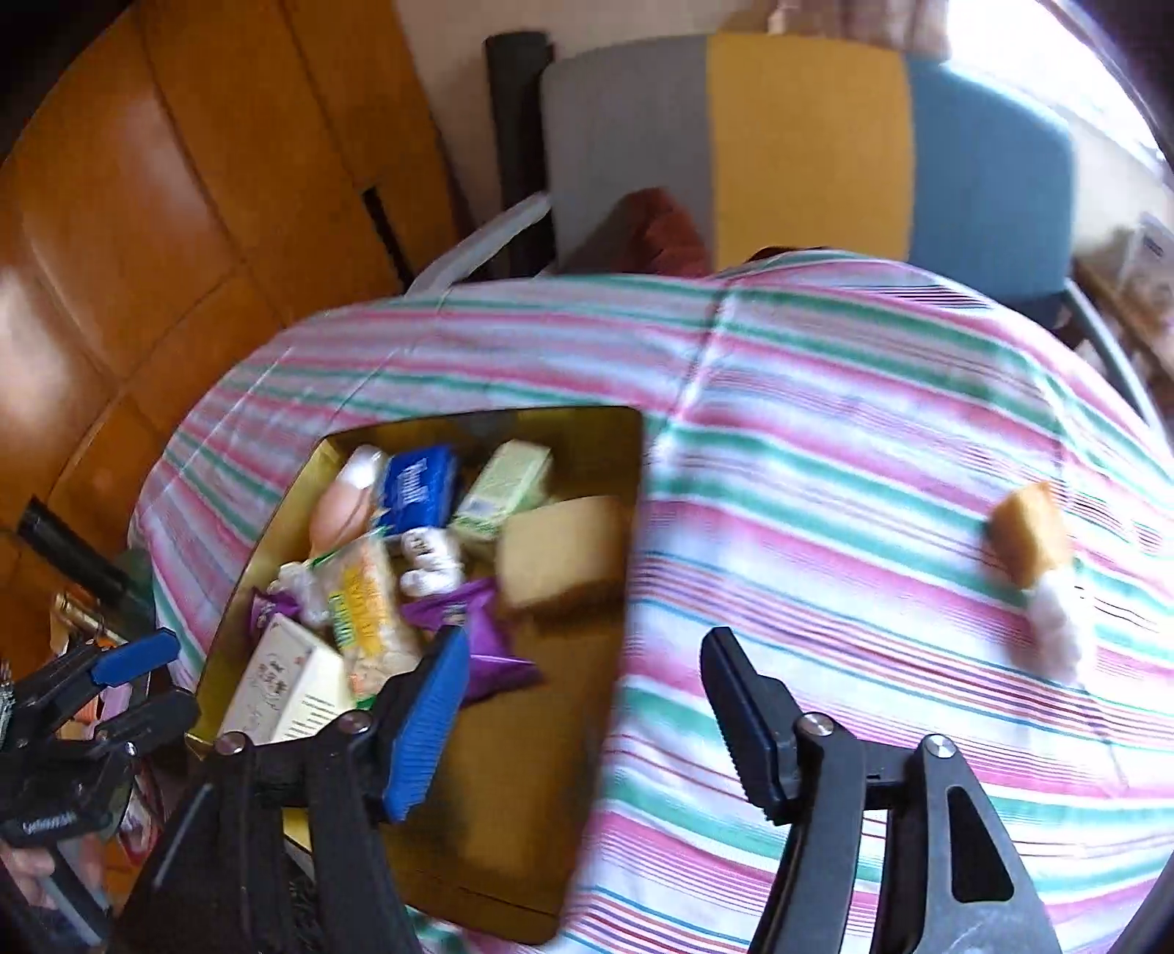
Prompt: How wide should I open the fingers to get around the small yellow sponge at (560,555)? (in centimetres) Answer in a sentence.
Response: A grasp on the small yellow sponge at (560,555) requires a jaw opening of about 6.6 centimetres.

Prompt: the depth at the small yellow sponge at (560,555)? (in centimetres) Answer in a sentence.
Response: Looking through the camera, the small yellow sponge at (560,555) is about 22.2 centimetres away.

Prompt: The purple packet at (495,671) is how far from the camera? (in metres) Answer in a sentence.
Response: The range from the camera to the purple packet at (495,671) is 0.206 metres.

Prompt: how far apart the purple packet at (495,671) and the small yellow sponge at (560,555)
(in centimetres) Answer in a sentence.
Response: The estimated distance from the small yellow sponge at (560,555) to the purple packet at (495,671) is 6.5 centimetres.

